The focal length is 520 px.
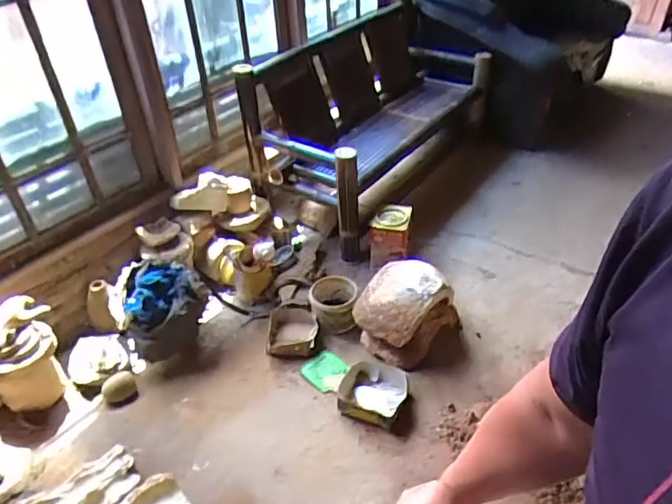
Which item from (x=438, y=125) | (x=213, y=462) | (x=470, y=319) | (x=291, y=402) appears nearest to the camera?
(x=213, y=462)

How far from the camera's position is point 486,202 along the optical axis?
2.33 metres

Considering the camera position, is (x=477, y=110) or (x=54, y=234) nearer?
(x=54, y=234)

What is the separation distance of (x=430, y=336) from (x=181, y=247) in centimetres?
99.1

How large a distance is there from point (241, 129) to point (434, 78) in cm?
104.2

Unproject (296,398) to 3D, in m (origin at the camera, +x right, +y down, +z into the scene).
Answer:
(-0.130, 0.487, 1.743)

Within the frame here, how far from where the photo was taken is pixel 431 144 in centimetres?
243.9

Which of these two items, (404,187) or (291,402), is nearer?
(291,402)

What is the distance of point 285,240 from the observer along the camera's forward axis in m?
2.34

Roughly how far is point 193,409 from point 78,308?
537mm

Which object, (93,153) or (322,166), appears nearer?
(93,153)

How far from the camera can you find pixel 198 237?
6.691ft

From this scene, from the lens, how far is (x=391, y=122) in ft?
7.48

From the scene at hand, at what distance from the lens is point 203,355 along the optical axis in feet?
6.04

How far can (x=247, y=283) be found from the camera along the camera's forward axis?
6.551 ft

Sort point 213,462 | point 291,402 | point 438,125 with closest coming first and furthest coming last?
point 213,462 → point 291,402 → point 438,125

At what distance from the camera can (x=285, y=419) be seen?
5.541 feet

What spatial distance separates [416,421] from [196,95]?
1.41 m

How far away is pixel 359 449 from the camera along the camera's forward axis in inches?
62.91

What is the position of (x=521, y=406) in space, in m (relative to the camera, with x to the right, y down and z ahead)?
(0.177, 0.147, 0.498)

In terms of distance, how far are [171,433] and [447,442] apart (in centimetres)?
84.7

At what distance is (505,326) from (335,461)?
80.1cm

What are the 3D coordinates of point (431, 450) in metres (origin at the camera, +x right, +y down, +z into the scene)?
(0.289, 0.599, 1.578)
